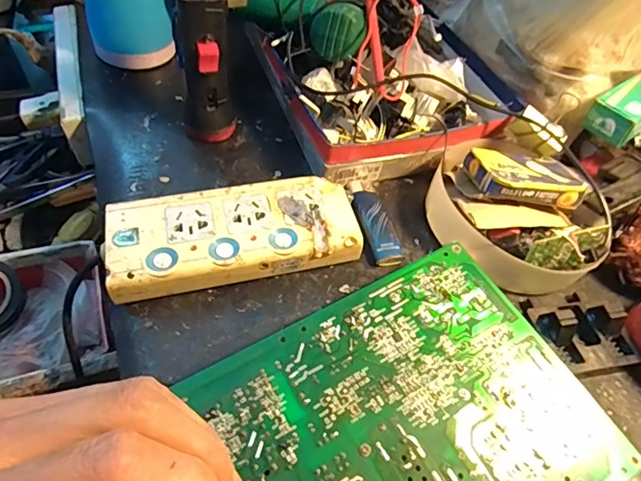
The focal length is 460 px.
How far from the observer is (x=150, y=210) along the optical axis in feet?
1.06

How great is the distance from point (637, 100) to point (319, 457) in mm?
355

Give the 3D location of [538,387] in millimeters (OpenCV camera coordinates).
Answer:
(124, 84, 271)

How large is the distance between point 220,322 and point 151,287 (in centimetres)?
5.1

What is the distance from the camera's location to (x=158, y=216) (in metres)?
0.32

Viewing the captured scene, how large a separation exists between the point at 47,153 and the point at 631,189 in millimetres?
564

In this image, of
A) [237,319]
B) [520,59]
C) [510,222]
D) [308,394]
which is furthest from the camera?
[520,59]

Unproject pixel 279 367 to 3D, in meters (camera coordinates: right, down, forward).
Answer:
(-0.023, 0.071, 0.261)

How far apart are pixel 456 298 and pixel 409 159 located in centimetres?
14.1

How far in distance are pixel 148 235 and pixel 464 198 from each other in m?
0.24

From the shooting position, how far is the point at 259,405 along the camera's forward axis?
0.25 meters

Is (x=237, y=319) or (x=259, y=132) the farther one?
(x=259, y=132)

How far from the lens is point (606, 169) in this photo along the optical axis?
390 mm

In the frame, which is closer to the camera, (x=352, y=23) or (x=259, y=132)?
(x=352, y=23)

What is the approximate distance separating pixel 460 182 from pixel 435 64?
0.11 meters

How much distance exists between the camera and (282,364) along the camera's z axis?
0.859 ft

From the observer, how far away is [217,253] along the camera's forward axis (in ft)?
1.01

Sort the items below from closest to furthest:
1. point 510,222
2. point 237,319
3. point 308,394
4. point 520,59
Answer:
point 308,394
point 237,319
point 510,222
point 520,59

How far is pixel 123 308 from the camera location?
1.024 feet

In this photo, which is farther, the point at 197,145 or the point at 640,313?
the point at 197,145

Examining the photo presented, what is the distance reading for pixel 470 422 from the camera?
0.26 meters

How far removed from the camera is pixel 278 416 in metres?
0.25

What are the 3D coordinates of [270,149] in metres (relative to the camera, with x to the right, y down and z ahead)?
(-0.046, -0.084, 0.416)
